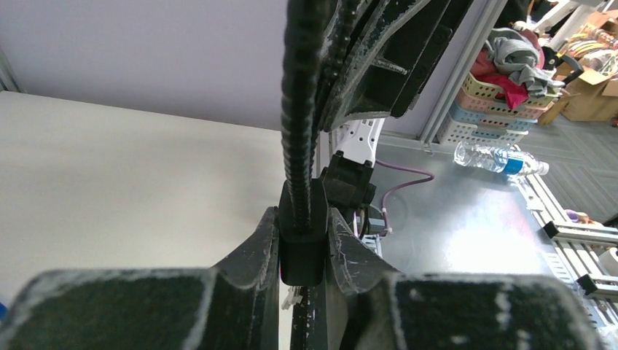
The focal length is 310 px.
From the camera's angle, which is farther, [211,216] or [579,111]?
[579,111]

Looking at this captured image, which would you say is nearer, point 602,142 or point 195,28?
point 195,28

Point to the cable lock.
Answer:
(302, 251)

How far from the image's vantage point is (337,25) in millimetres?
105

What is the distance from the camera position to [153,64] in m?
0.71

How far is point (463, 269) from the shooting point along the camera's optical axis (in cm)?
55.9

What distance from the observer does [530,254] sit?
1.999 ft

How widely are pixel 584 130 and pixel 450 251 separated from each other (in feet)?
10.00

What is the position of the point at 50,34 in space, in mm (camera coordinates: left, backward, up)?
(553, -659, 299)

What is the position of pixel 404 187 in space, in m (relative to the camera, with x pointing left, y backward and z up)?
(-0.206, -0.691, -0.027)

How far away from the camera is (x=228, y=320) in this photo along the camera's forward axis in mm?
40

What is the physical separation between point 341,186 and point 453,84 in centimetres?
42.4

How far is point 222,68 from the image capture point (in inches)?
28.08

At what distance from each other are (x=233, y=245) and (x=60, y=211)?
0.29m

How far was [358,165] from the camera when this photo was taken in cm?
47.9

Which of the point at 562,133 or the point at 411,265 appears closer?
the point at 411,265

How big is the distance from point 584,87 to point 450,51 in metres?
2.83

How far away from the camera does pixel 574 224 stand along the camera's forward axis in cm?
65.4
